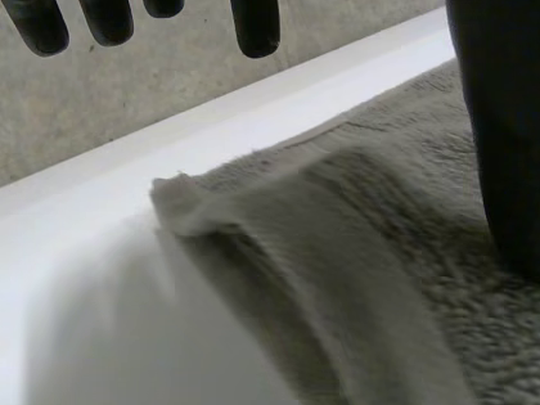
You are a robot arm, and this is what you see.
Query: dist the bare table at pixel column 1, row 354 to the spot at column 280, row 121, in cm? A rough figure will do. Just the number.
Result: 27
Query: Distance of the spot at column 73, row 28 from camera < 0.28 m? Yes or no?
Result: No
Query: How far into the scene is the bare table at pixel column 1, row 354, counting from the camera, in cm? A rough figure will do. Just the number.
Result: 25
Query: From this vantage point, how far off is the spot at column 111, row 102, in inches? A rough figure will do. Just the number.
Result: 21
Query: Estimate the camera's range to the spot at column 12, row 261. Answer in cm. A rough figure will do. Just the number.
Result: 34
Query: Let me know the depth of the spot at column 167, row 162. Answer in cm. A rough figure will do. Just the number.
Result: 43
